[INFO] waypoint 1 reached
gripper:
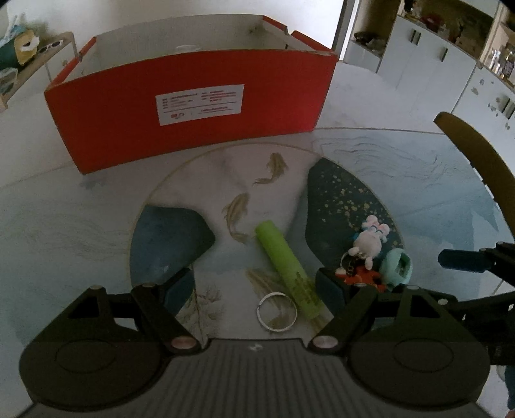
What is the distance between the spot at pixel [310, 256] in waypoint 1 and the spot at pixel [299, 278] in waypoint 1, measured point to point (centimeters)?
3.0
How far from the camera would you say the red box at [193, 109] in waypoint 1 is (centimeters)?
19.6
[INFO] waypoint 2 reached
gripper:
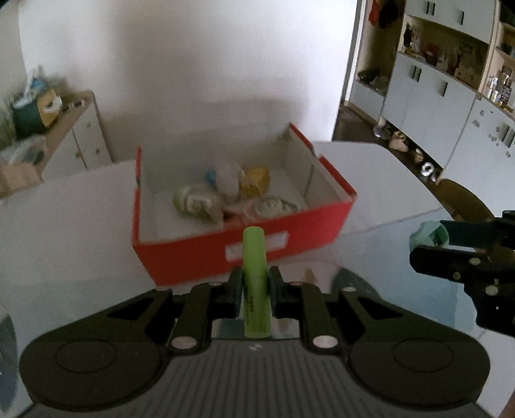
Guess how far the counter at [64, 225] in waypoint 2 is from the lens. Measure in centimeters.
35.7
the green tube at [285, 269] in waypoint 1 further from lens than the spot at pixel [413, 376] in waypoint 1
Yes.
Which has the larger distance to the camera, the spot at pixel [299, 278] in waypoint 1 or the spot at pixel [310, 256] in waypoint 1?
spot at pixel [310, 256] in waypoint 1
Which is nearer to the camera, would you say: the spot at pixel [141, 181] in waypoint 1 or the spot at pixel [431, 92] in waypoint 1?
spot at pixel [141, 181] in waypoint 1
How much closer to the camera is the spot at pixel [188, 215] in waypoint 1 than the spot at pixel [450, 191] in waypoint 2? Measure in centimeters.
29.3
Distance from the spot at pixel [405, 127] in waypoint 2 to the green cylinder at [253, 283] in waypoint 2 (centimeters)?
247.5
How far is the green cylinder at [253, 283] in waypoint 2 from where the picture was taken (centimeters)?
13.0
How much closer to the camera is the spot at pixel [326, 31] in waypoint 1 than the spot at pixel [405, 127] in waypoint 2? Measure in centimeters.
99.5
